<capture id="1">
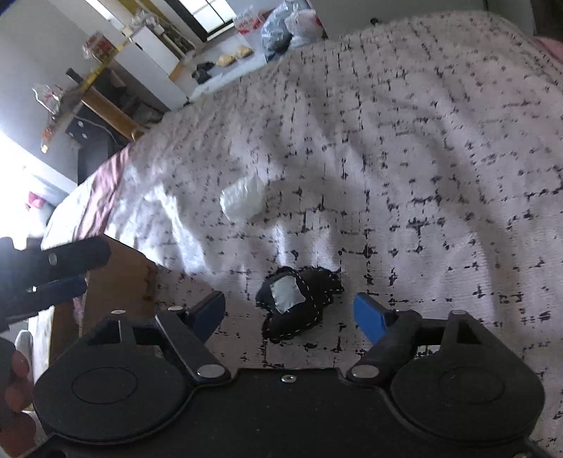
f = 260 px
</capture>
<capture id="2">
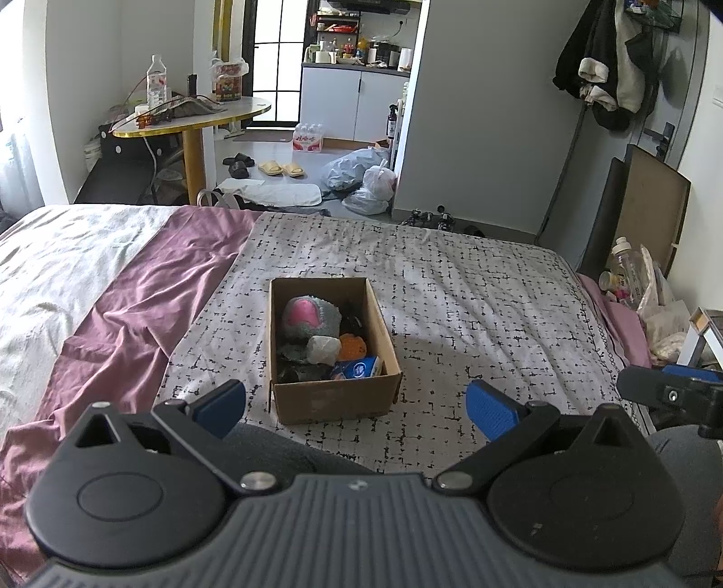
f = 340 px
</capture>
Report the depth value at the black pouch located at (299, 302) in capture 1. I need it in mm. about 172 mm
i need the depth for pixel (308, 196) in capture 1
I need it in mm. about 241 mm
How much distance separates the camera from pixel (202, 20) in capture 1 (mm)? about 2126 mm
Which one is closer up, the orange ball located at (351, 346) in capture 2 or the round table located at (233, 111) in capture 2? the orange ball
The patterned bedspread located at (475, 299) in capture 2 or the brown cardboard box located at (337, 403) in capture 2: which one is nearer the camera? the brown cardboard box
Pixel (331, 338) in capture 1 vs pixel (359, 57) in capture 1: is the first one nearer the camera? yes
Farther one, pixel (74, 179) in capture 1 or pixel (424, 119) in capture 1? pixel (74, 179) in capture 1
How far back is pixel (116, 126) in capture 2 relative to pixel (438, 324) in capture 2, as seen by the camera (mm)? about 153 mm
